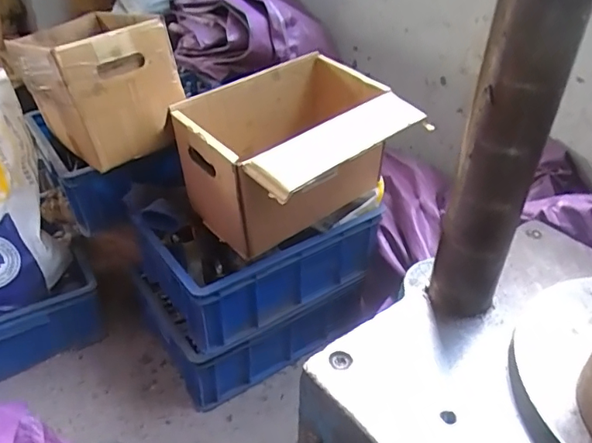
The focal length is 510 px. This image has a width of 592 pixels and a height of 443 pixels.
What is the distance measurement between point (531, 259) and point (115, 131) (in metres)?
0.654

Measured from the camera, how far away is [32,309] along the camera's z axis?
2.994 ft

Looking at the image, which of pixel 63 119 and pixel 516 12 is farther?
pixel 63 119

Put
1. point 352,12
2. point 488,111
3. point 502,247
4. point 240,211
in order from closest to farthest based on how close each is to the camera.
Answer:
1. point 488,111
2. point 502,247
3. point 240,211
4. point 352,12

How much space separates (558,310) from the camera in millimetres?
487

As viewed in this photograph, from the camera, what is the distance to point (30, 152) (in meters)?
0.922

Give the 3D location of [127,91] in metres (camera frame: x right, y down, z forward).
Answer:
(-0.268, -0.208, 0.809)

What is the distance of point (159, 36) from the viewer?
802 mm

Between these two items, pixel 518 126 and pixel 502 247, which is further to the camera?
pixel 502 247

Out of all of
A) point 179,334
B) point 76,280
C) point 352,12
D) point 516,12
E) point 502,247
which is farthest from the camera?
point 352,12

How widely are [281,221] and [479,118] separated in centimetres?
44.8

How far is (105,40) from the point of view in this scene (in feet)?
2.550

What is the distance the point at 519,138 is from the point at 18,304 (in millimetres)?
859

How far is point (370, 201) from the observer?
0.922 meters

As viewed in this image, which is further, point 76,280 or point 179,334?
point 76,280

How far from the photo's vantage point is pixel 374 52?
1.263 m

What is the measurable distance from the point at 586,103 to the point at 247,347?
751mm

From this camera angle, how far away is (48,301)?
929mm

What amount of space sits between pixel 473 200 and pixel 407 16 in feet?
2.701

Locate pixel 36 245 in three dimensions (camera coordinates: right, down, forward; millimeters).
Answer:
(-453, 43, 887)

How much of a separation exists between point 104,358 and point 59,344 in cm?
9.5

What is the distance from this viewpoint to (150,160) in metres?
0.883

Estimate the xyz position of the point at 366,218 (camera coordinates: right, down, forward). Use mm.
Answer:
(126, -6, 912)
